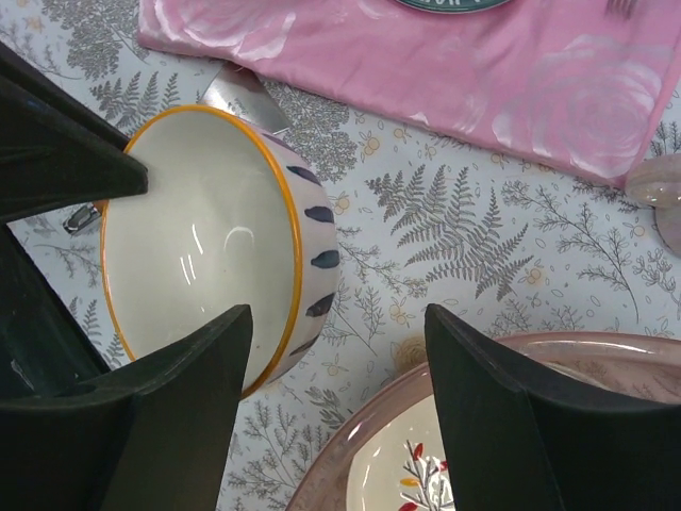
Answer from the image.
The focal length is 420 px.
[request] Of the point at (139, 131) and the point at (363, 132), which sits deeper in the scene?
[reply] point at (363, 132)
[request] Between the point at (269, 22) and the point at (110, 135), which is nearer the lens?
[reply] point at (110, 135)
[request] How far is it from the point at (139, 131) over to the point at (557, 259), in meters? Number only.
[reply] 0.332
[request] Need depth of the point at (169, 45) from the camera. [meters] Number only.
[reply] 0.378
[request] Estimate the camera's range to the point at (122, 355). [meters] Number only.
[reply] 0.392
[request] So how far away from us is the point at (557, 259) in this picture, in meters? Number only.
[reply] 0.357
